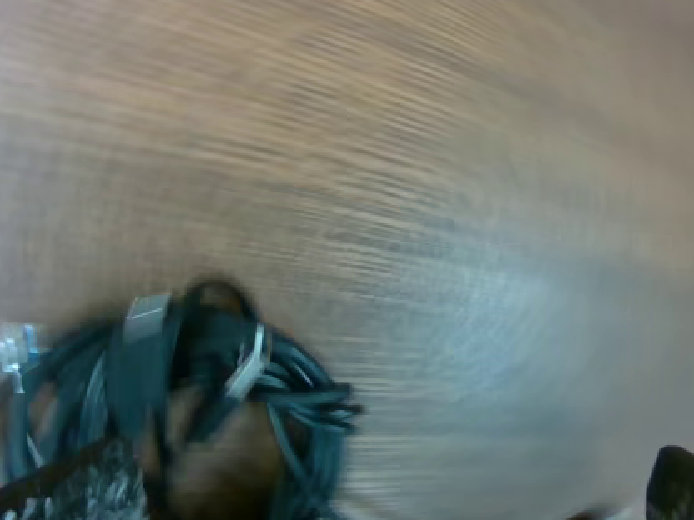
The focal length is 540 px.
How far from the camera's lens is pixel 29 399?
0.14 metres

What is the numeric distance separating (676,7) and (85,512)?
29.5 centimetres

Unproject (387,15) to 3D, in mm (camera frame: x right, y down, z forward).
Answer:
(14, -81, 181)

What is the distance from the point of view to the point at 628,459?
24.5 centimetres

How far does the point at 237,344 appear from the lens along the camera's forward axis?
0.17m

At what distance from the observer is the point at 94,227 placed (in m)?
0.15

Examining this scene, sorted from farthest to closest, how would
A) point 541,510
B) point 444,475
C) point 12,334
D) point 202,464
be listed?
point 541,510, point 444,475, point 202,464, point 12,334

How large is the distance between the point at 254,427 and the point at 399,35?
13.7cm

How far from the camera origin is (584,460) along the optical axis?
23.3cm

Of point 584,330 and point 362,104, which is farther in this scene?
point 584,330

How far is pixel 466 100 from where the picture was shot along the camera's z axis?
196 millimetres

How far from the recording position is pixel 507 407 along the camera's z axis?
0.695 feet

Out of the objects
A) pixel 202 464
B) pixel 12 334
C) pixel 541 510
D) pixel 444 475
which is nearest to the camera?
pixel 12 334

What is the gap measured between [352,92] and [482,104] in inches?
2.10

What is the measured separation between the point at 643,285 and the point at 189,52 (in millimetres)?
214

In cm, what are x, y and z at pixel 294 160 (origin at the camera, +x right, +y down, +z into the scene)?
(-1.6, -3.1, 17.1)

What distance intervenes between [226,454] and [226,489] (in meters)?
0.01

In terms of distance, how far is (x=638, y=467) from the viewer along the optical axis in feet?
0.82

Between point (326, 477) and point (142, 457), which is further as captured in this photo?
point (326, 477)

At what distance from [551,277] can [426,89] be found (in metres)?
0.09

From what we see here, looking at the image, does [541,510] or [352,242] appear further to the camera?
[541,510]

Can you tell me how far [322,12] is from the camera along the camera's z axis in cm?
17.2

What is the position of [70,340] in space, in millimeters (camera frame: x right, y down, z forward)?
(-72, 21, 149)
